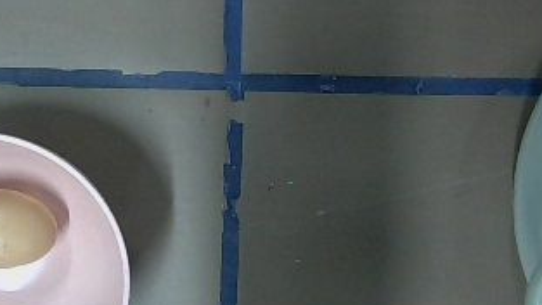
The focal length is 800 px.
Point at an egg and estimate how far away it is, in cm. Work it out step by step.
Location: (0, 229)
Edges: (0, 189), (0, 267)
Size in pixels = 267 - 189 = 78 px
True size ≈ 4.1 cm
Distance = focal length * true size / size in pixels = 800 * 4.1 / 78 = 42.1 cm
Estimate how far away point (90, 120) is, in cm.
45.4
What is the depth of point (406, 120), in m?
0.453
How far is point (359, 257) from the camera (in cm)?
46.3
